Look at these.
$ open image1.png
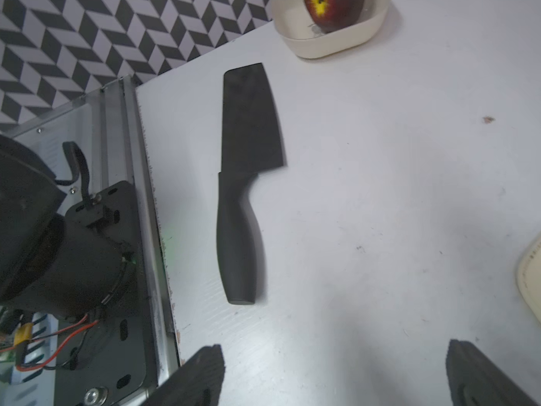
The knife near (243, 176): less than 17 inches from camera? Yes
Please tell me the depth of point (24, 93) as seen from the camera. 16.4 inches
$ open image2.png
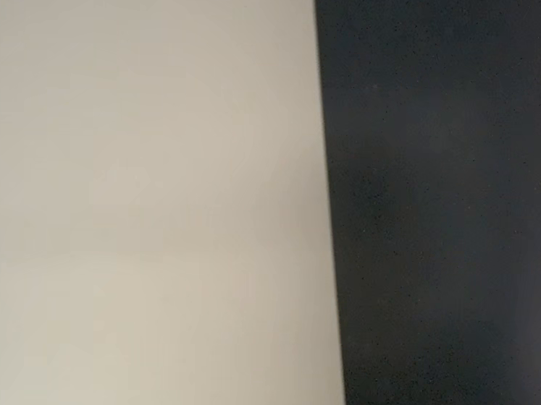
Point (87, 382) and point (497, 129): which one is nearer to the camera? Point (497, 129)
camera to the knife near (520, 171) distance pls 3.2 inches
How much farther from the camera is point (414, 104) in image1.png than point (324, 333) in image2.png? 5.9 inches
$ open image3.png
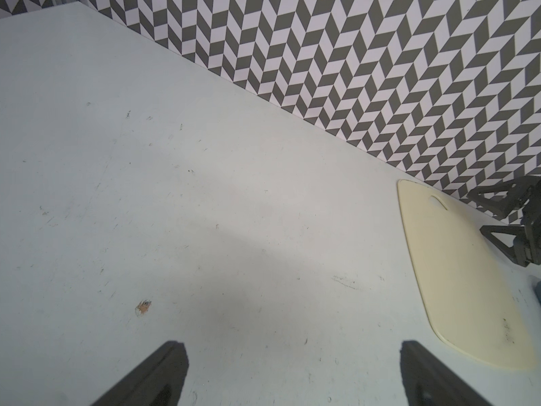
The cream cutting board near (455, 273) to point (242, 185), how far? 14.3 inches
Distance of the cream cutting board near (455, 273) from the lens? 14.3 inches
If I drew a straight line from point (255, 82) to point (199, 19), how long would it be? 5.2 inches
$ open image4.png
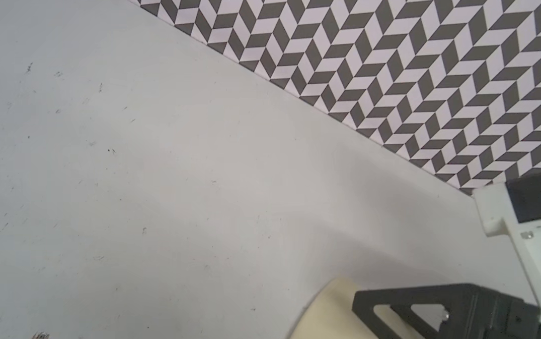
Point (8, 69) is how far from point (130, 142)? 5.1 inches
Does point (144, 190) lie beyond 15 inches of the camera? No
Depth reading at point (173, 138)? 13.5 inches
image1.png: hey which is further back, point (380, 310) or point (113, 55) Point (113, 55)
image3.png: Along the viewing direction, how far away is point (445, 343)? 10.8 inches
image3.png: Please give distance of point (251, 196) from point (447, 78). 15.2 inches
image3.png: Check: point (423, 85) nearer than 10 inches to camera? No
